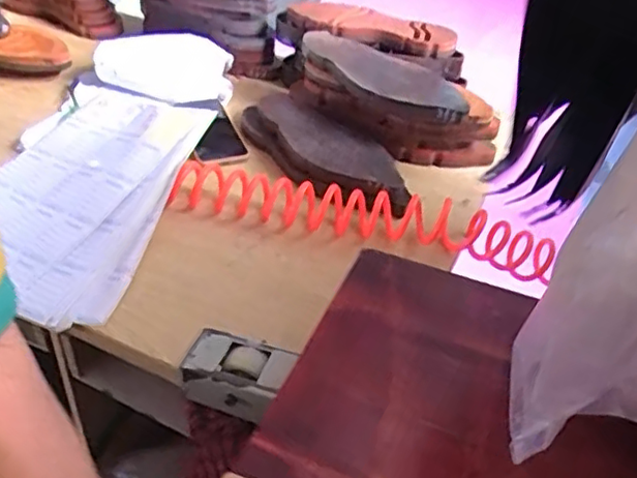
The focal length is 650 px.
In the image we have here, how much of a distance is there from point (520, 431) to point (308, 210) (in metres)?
0.509

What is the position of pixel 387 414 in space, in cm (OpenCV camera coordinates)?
(5.2, 13.2, 48.8)

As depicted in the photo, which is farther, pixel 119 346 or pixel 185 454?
pixel 185 454

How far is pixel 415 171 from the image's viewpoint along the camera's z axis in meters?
0.929

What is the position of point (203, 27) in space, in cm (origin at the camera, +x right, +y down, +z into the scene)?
(-18.8, -34.5, 105.4)

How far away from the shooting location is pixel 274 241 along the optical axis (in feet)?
2.525

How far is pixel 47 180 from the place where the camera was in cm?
80.4

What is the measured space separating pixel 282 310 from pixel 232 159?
271mm

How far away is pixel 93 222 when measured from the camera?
2.427ft

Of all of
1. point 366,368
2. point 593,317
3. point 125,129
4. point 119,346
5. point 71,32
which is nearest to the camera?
point 593,317

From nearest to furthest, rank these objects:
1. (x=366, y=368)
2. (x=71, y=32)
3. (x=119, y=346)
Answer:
1. (x=366, y=368)
2. (x=119, y=346)
3. (x=71, y=32)

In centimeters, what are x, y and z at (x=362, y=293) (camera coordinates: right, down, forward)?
(3.9, 4.8, 57.5)

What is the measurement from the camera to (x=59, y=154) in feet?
2.723

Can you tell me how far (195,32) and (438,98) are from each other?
458 mm

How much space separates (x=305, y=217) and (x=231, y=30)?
404mm

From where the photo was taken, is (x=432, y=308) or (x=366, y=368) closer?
(x=366, y=368)

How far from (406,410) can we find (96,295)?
0.363 meters

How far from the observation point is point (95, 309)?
66.7 centimetres

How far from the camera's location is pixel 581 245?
11.25 inches

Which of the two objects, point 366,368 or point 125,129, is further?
point 125,129

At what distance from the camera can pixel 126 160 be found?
0.791 meters

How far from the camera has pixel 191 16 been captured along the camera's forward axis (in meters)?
1.033

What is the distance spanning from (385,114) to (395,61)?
0.078 metres
